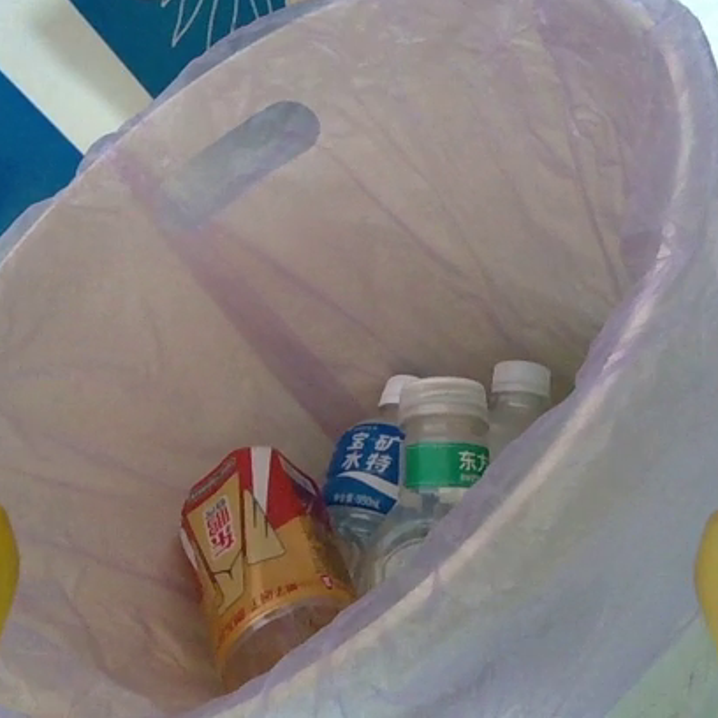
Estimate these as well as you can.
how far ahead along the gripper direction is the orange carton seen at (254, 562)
4.7 inches
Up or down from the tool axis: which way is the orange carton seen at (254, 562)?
down
